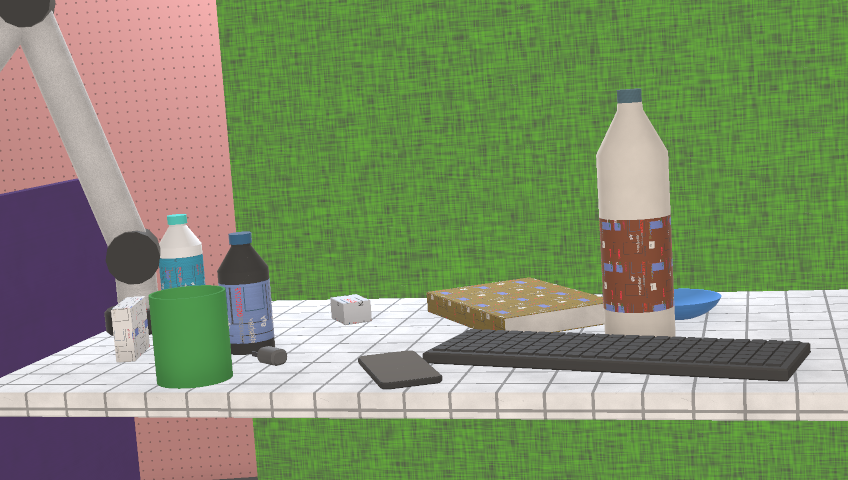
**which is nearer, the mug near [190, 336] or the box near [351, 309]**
The mug is closer.

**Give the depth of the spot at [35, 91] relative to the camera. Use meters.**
Close to 4.1 m.

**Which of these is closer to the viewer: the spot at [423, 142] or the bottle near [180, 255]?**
It's the bottle near [180, 255].

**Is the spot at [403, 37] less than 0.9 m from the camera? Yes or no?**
no

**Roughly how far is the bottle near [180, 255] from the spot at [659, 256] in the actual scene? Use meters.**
About 0.8 m apart.

